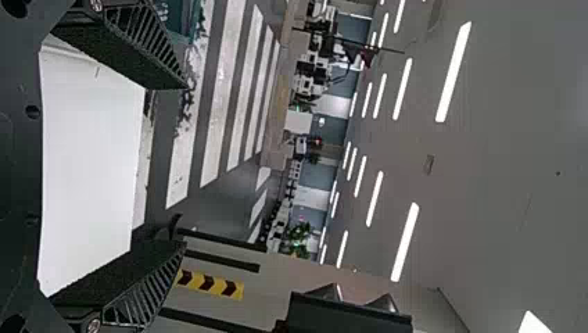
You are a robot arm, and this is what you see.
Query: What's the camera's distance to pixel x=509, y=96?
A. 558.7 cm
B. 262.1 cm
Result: B
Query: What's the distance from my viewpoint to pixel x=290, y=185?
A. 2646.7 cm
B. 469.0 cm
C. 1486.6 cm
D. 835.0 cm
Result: C
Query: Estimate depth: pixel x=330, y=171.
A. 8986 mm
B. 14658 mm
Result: B
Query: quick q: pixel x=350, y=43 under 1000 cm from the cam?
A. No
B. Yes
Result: B
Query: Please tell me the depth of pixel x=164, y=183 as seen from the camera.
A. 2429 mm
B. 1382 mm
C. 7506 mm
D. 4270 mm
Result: A
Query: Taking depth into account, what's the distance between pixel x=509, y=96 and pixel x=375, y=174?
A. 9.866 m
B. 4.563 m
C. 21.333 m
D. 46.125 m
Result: B
